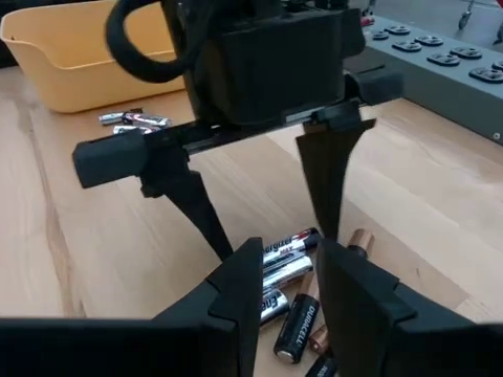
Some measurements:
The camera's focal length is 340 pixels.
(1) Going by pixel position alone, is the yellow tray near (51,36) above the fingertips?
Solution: yes
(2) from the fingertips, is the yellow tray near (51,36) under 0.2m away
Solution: no
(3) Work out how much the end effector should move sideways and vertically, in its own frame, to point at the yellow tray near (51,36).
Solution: 0.257m left / 0.087m up
